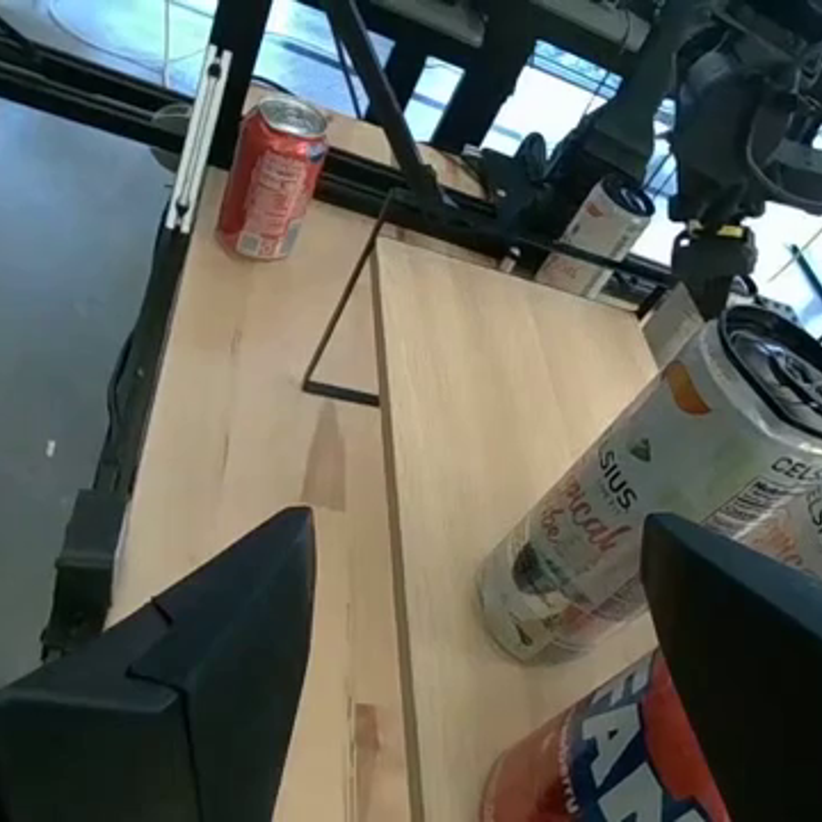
1. Actual length of the red can seen at column 281, row 151, please.
127mm
2. how wide would u say the red can seen at column 281, row 151 is
62mm
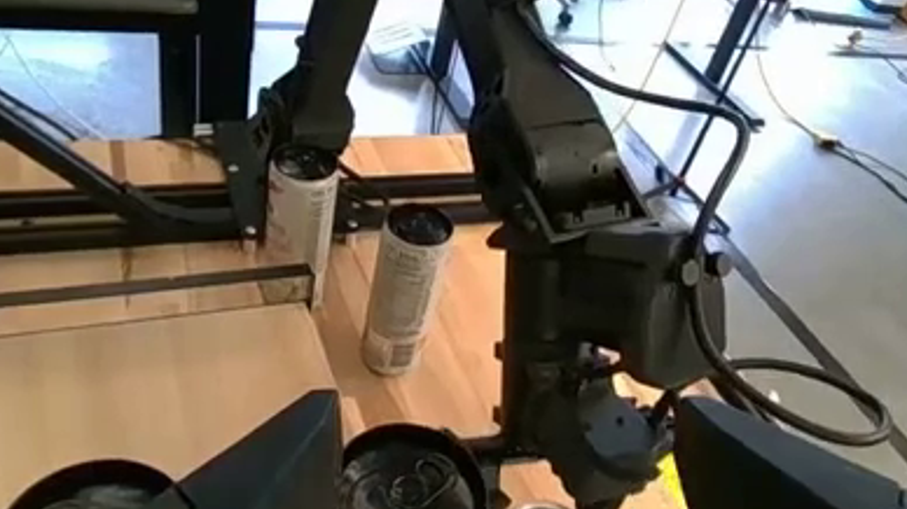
3. how wide would u say the slim can seen at column 414, row 225 is
54mm
